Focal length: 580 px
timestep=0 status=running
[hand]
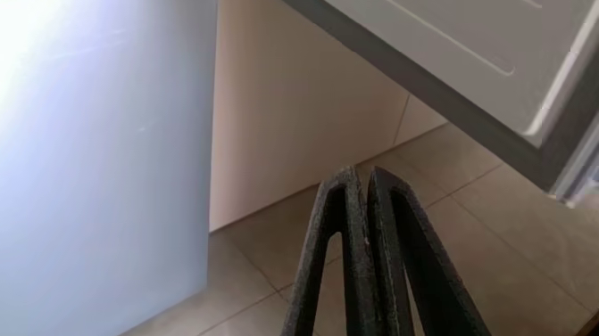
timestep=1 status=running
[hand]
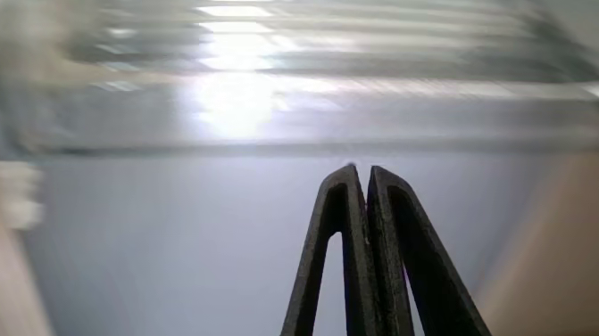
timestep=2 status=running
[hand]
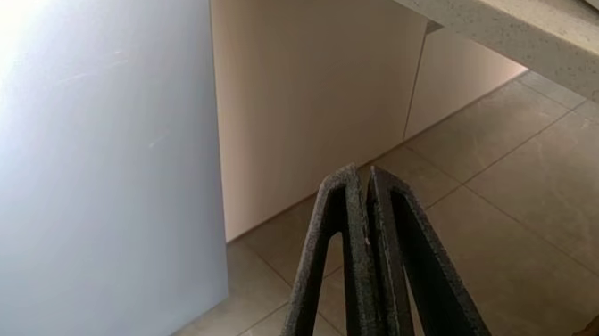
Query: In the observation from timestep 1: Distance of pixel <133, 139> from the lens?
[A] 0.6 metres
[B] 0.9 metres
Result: [A]
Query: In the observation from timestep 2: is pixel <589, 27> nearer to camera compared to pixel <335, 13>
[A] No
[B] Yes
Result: [B]
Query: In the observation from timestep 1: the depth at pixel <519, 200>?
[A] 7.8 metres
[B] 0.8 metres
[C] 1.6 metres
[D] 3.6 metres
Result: [B]
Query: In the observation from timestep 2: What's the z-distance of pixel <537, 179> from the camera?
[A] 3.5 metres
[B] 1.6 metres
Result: [B]
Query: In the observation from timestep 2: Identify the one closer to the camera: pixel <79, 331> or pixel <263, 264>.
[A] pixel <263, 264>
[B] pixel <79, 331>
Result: [B]
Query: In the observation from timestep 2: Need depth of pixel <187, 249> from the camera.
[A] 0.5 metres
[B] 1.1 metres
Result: [B]
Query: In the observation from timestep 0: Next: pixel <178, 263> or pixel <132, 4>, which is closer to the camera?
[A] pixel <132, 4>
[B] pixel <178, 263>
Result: [A]
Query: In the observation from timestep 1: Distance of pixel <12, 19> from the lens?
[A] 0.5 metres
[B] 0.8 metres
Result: [A]
